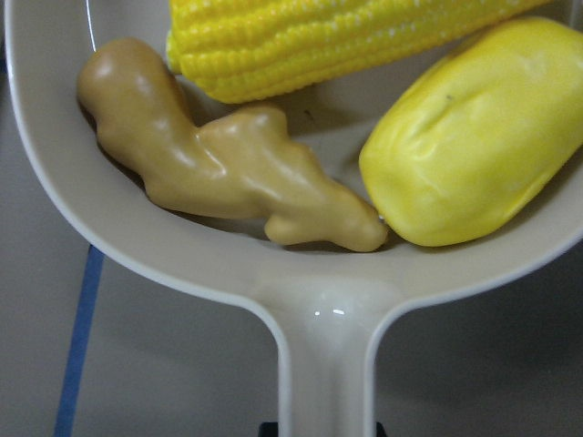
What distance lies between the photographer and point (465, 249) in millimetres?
150

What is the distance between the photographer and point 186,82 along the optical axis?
178 millimetres

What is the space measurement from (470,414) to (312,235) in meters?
0.131

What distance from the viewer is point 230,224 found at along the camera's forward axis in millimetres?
180

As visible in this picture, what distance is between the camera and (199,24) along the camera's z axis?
0.461 ft

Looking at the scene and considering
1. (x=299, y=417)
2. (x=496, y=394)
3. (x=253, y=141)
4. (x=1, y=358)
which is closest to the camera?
(x=299, y=417)

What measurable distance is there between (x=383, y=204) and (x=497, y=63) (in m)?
0.058

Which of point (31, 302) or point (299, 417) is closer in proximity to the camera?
point (299, 417)

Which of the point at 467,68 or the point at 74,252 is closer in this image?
the point at 467,68

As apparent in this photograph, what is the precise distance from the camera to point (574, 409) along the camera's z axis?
207 mm

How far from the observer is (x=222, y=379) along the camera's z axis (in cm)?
22.5

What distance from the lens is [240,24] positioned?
138mm

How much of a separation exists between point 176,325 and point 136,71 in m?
0.134

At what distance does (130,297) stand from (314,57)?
0.165m

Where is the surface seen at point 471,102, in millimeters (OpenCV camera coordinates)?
(57, -38, 135)

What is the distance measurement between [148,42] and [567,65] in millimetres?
158

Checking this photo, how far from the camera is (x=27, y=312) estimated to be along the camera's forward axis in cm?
23.9

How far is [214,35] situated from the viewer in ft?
0.460

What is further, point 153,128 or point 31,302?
point 31,302

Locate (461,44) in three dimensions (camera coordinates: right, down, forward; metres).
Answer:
(0.058, -0.061, 0.145)

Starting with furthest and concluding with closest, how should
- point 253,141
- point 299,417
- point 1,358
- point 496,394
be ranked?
point 1,358 → point 496,394 → point 253,141 → point 299,417

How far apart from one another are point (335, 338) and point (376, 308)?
16 mm

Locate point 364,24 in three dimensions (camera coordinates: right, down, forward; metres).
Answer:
(0.023, -0.063, 0.136)
